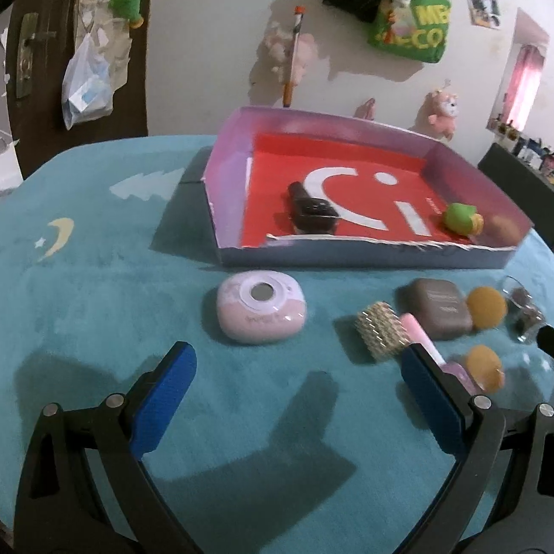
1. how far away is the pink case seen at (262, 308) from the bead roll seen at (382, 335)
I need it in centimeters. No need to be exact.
7 cm
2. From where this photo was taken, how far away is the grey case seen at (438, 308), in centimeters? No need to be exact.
16 cm
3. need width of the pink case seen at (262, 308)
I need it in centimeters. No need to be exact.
5 cm
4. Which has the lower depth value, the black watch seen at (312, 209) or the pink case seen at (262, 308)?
the pink case
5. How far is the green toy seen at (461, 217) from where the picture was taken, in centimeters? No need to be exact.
24 cm
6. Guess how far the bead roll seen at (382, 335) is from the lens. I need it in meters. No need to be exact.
0.14 m
